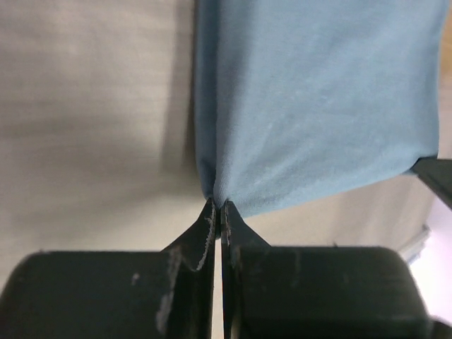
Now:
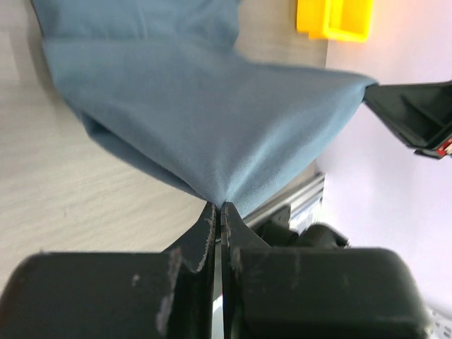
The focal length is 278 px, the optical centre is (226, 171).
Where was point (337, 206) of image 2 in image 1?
[439, 267]
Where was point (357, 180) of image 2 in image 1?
out of view
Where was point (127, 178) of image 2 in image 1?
hidden
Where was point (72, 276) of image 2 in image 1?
on the gripper
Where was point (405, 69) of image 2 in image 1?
out of view
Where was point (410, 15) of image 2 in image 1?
out of view
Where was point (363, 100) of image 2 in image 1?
moved
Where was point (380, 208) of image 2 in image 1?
out of view
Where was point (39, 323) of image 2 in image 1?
on the gripper
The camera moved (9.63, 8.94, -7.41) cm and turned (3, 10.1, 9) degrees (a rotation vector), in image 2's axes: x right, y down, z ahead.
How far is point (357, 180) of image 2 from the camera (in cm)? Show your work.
In image 1: out of view, so can't triangulate
Depth by eye ≈ 73.0 cm
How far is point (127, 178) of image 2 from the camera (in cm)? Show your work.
In image 1: hidden, so can't triangulate
Depth by eye ≈ 30.0 cm
